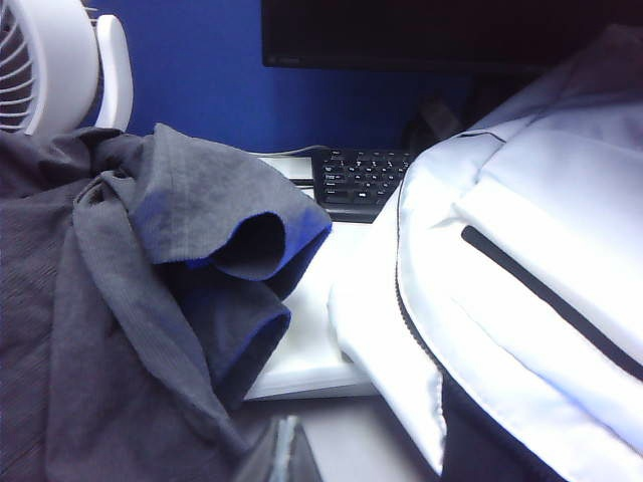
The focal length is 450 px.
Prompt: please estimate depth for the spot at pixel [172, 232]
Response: 0.209 meters.

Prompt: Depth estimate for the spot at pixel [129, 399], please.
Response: 0.211 meters.

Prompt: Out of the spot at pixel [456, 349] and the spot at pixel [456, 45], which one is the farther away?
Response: The spot at pixel [456, 45].

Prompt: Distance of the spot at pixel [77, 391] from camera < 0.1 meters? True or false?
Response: False.

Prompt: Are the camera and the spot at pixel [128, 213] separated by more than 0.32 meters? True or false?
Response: False.

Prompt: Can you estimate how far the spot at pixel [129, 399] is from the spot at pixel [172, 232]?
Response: 0.079 meters.

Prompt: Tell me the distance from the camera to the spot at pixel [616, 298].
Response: 0.226 meters.

